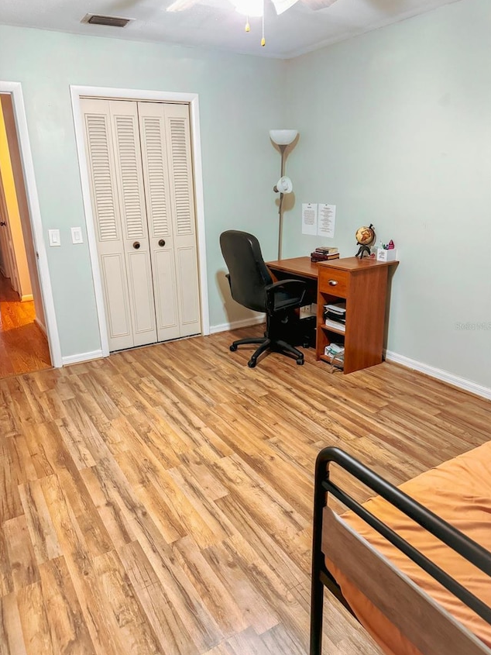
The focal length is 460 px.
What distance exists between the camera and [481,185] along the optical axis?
2.89 meters

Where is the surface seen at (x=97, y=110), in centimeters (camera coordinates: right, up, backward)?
(-115, 169, -355)

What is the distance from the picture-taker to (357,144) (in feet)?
12.1

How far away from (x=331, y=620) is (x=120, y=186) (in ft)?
11.0

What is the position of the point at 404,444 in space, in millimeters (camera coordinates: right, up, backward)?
(906, -666, -2600)

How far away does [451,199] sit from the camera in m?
3.07

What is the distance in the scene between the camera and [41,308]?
440 centimetres

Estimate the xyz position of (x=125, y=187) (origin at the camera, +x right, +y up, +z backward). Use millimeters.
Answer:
(-996, 1161, -3801)

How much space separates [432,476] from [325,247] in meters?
2.91

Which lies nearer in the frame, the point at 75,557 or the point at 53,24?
the point at 75,557

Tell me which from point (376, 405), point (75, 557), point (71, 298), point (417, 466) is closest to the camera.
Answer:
point (75, 557)

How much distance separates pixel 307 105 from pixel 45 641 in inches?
164

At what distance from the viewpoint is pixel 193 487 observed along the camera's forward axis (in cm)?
229

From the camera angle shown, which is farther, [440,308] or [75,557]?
[440,308]

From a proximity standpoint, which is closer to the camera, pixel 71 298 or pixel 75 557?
pixel 75 557

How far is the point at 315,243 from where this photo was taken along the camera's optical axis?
430 centimetres

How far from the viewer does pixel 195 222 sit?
4181 mm

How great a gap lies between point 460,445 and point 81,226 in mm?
3098

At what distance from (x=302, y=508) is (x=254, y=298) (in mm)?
1818

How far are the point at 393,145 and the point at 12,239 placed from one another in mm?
4570

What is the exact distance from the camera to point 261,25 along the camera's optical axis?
3165mm

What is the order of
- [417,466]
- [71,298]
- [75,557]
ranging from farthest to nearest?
[71,298]
[417,466]
[75,557]

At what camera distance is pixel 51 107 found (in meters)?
3.33
